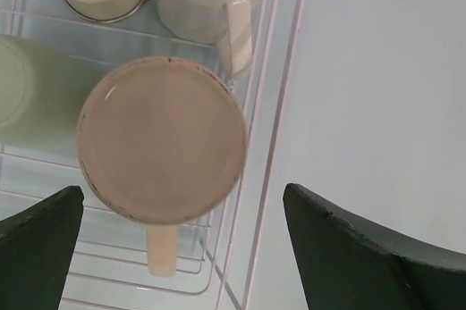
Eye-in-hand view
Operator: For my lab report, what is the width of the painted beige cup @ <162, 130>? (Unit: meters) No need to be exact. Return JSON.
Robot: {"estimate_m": 0.07}
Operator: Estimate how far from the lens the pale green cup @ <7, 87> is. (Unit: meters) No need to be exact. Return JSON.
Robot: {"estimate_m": 0.18}
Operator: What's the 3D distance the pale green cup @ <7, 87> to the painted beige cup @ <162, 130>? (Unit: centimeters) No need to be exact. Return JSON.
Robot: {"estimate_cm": 9}
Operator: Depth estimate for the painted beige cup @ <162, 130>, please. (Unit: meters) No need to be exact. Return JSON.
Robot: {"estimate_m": 0.15}
